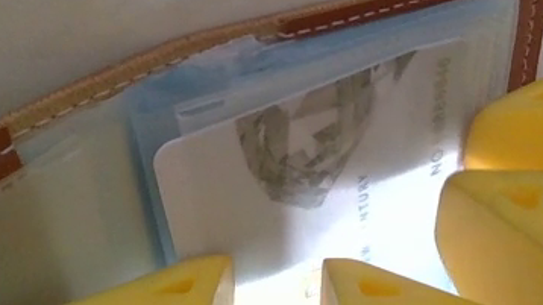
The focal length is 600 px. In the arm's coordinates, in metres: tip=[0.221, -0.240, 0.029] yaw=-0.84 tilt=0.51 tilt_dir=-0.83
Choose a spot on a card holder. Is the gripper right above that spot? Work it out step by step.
Card holder: pixel (35, 213)
Where the gripper would land: (262, 267)
Gap right in the picture ~ -0.032 m
Gap up in the picture ~ 0.020 m
Picture right, in the arm's axes = (cos(yaw), sin(yaw)) = (cos(-0.84), sin(-0.84)) = (0.667, -0.745)
Picture up, in the arm's axes = (-sin(yaw), cos(yaw)) = (0.745, 0.667)
Move = gap right * picture right + gap up * picture up = -0.032 * (0.667, -0.745) + 0.020 * (0.745, 0.667) = (-0.006, 0.037) m
Target = tip + move = (0.221, -0.240) + (-0.006, 0.037) = (0.215, -0.203) m
Distance to move = sqrt((-0.006)**2 + 0.037**2) = 0.037 m
Lined up (within 0.02 m)? 0.037 >= 0.02, so no
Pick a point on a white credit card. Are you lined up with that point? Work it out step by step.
White credit card: pixel (332, 172)
Where the gripper would land: (262, 267)
Gap right in the picture ~ 0.013 m
Gap up in the picture ~ 0.016 m
Picture right, in the arm's axes = (cos(yaw), sin(yaw)) = (cos(-0.84), sin(-0.84)) = (0.667, -0.745)
Picture up, in the arm's axes = (-sin(yaw), cos(yaw)) = (0.745, 0.667)
Move = gap right * picture right + gap up * picture up = 0.013 * (0.667, -0.745) + 0.016 * (0.745, 0.667) = (0.021, 0.001) m
Target = tip + move = (0.221, -0.240) + (0.021, 0.001) = (0.242, -0.239) m
Distance to move = sqrt(0.021**2 + 0.001**2) = 0.021 m
Lined up (within 0.02 m)? 0.021 >= 0.02, so no
